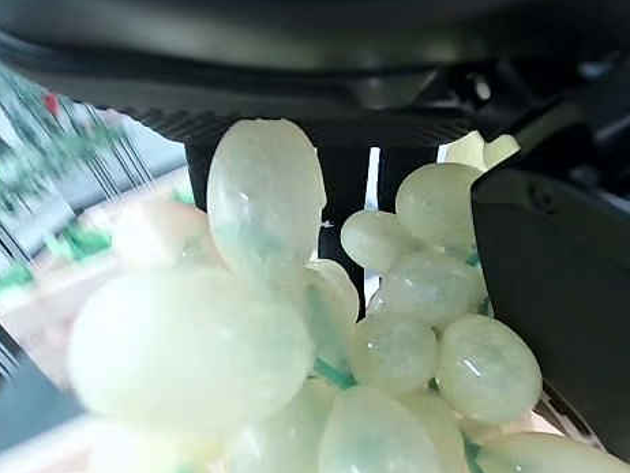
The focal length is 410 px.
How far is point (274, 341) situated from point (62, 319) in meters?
0.602

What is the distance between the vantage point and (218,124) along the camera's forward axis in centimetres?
7.6

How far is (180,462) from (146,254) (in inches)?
1.53

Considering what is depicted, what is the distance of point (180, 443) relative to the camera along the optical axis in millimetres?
70

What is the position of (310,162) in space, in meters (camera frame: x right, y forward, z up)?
(-0.001, 0.073, 0.013)

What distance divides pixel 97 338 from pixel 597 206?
0.244 feet

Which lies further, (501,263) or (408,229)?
(408,229)

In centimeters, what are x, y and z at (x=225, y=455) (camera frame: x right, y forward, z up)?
(-1.6, 6.9, -3.8)

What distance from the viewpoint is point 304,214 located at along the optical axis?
70mm

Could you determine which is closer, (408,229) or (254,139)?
(254,139)

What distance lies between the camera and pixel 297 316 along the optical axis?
0.233ft

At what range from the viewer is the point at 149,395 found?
0.063 metres

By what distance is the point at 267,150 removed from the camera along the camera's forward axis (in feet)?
0.226

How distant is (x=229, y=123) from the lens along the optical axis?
7.4 centimetres

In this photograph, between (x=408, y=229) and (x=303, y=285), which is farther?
(x=408, y=229)

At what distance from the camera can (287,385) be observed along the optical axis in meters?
0.067

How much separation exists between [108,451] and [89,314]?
4.1cm

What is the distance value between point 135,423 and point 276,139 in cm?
5.3

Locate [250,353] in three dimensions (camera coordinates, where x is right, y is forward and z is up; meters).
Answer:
(-0.010, 0.065, -0.019)

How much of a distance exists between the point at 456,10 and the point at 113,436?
0.317 ft

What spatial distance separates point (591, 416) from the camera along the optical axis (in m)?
0.074
